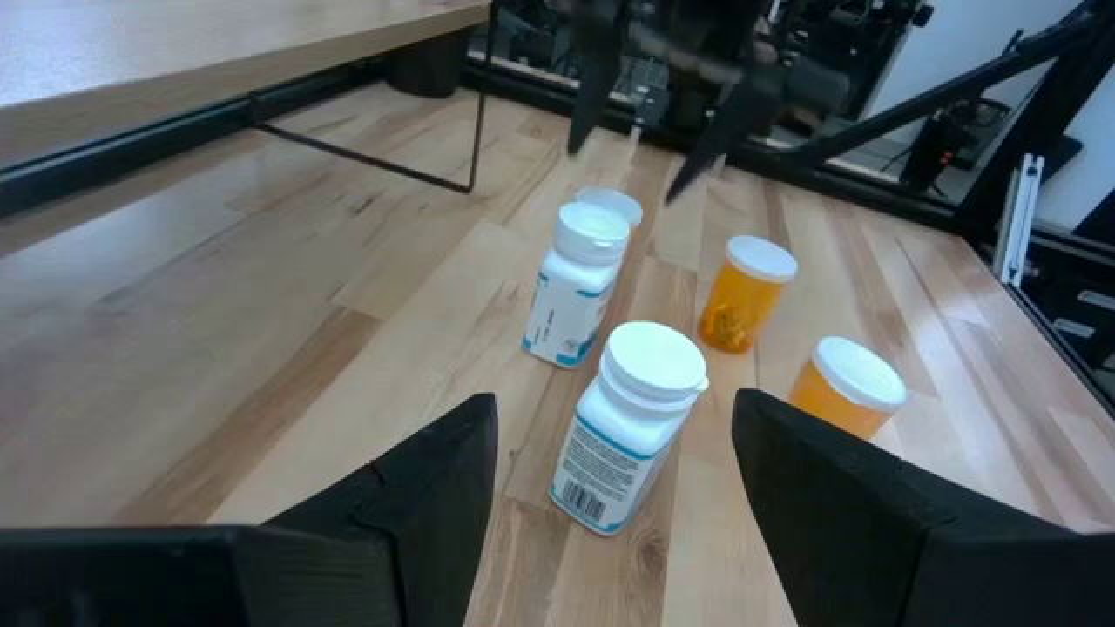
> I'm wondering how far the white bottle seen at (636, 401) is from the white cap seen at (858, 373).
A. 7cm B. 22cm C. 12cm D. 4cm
C. 12cm
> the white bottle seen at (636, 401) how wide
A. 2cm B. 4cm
B. 4cm
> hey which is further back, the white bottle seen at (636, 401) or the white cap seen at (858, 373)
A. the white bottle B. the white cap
B. the white cap
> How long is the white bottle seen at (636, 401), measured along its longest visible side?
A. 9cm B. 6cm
A. 9cm
